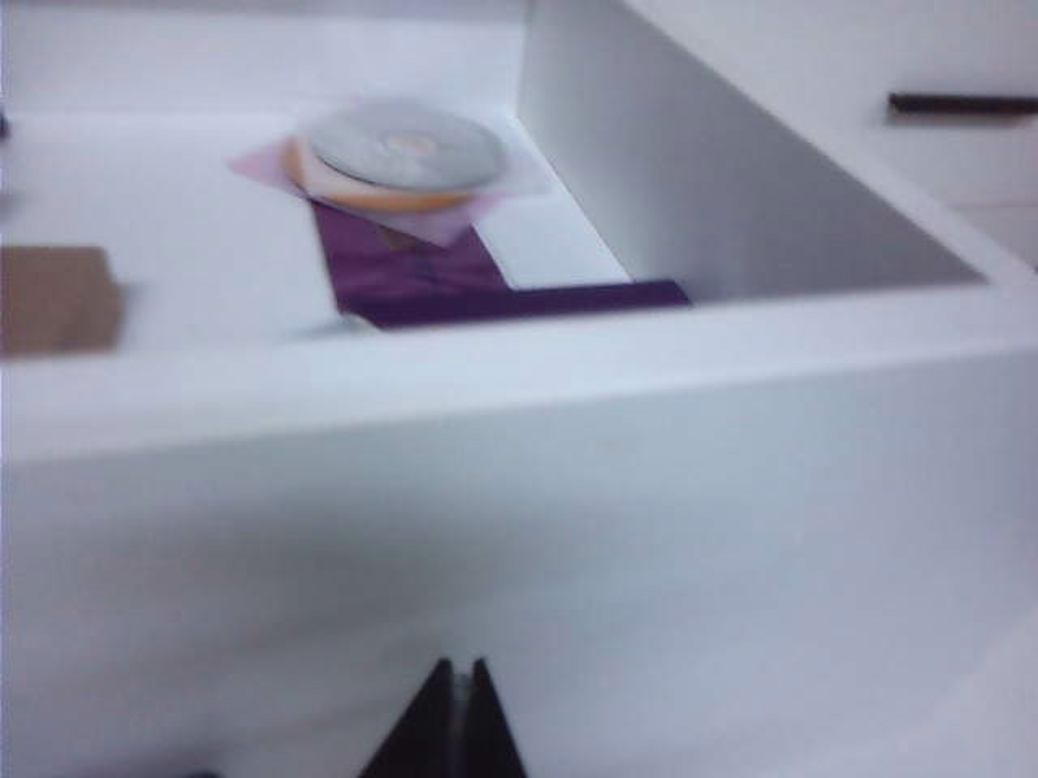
How long does the disc at pixel x=386, y=145 measure from end to end (centimeters)?
Answer: 12.1cm, roughly.
How far away from the viewer does the disc at pixel x=386, y=145 sit (centimeters)?
Answer: Maybe 45.9cm.
